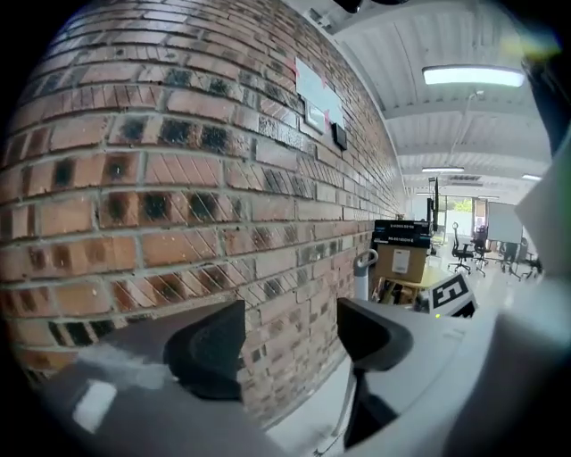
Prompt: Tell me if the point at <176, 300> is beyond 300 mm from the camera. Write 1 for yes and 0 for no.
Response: 0

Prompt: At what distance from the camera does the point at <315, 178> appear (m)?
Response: It's 0.361 m away.

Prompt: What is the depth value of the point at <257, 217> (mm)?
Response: It's 253 mm away.

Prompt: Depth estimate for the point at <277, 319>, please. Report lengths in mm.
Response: About 307 mm.

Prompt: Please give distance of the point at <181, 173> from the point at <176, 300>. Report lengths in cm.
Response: It comes to 19.3 cm.

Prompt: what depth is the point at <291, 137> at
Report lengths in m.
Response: It's about 0.290 m away.

